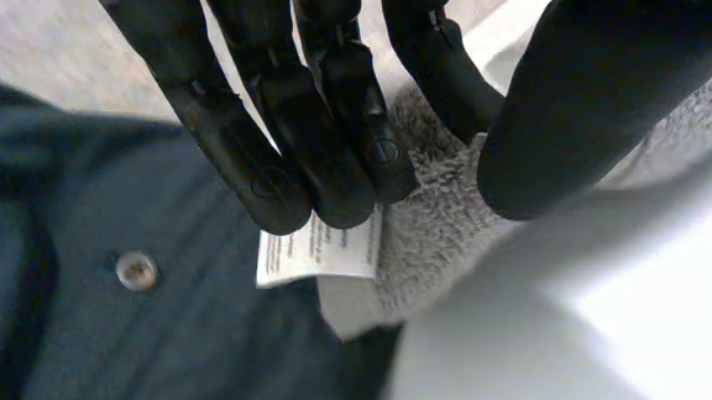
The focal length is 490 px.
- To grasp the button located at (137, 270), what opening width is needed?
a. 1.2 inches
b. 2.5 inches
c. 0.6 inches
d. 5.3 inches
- c
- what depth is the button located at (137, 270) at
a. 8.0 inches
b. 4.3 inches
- a
